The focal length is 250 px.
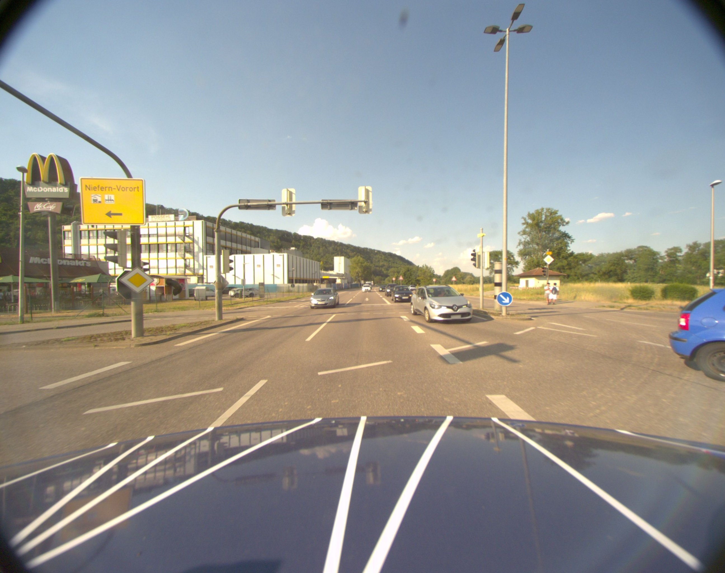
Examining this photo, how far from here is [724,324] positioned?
4.20m

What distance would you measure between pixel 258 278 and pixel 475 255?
57384 mm

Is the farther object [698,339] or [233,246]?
[233,246]

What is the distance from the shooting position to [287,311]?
1740 cm

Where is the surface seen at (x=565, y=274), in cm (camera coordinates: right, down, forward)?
(3846, -290, 4860)

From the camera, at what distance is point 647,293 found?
18.4 metres

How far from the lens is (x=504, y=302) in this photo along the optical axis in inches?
424

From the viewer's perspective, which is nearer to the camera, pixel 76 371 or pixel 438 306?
pixel 76 371

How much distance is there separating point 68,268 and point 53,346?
32.8 meters

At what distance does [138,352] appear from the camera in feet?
23.3

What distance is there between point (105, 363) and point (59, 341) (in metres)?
5.97

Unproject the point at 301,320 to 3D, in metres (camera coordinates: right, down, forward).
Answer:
(-3.14, 1.56, 12.86)

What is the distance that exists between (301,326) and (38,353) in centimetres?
739

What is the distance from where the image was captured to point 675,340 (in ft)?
13.1

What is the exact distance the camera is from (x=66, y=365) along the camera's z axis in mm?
6003

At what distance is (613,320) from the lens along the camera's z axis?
11888mm

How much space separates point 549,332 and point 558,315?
675 centimetres

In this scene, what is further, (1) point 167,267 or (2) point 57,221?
(1) point 167,267

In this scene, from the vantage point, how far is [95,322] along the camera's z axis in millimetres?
13669

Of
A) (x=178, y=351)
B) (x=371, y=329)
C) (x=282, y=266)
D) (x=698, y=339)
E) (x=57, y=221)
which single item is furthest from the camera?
(x=282, y=266)

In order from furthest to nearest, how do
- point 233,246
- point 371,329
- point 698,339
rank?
point 233,246 > point 371,329 > point 698,339

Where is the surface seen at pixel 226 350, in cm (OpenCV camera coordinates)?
(-382, 168, 707)

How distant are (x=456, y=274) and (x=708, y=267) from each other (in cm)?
2939
